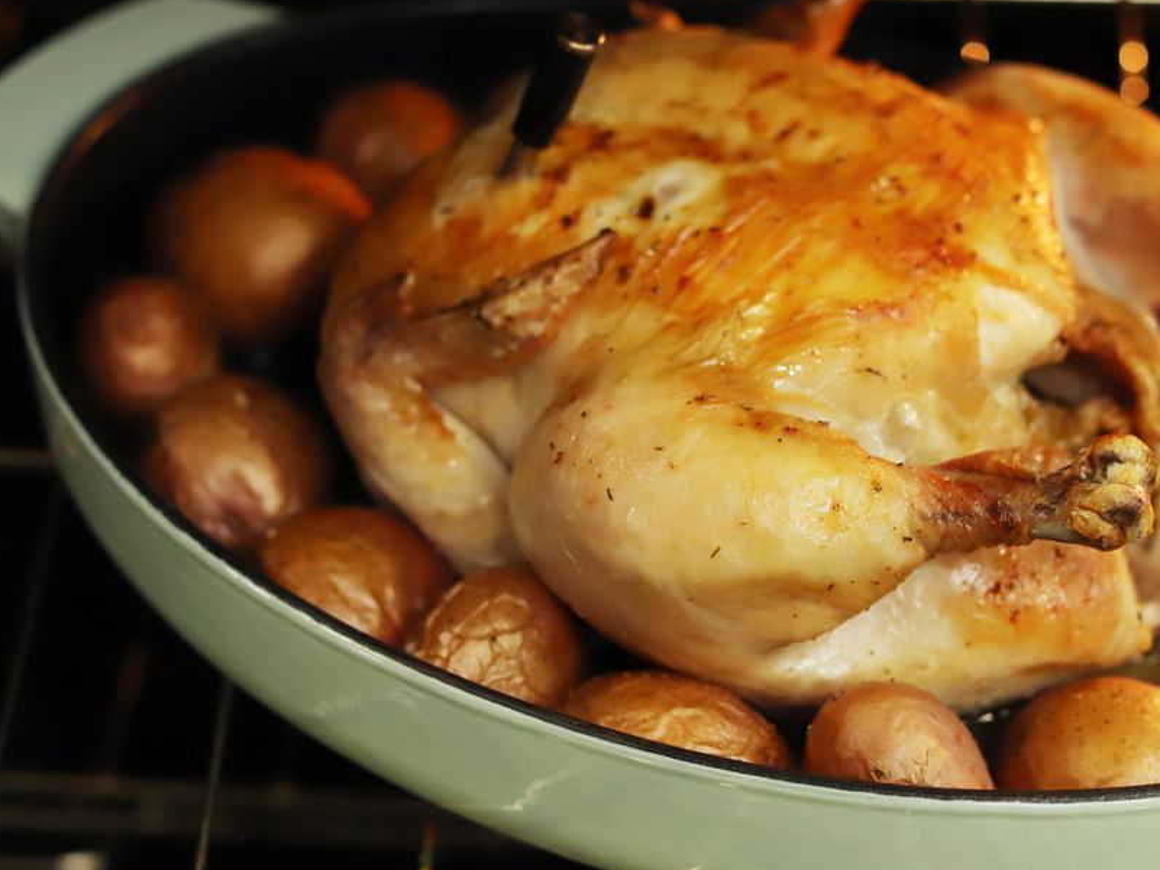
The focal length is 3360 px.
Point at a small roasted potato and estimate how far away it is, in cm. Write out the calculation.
Pixel: (681, 715)
Opposite edges: (574, 689), (791, 750)
Size in pixels = √((791 − 574)² + (750 − 689)²) = 225 px
Real size ≈ 4.9 cm
Depth = focal length × real size ÷ size in pixels = 3360 × 4.9 ÷ 225 = 73.2 cm
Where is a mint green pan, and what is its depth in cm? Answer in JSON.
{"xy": [720, 809], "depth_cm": 68.6}
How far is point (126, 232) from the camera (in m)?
0.88
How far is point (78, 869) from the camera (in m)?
0.86
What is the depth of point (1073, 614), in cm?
75.2
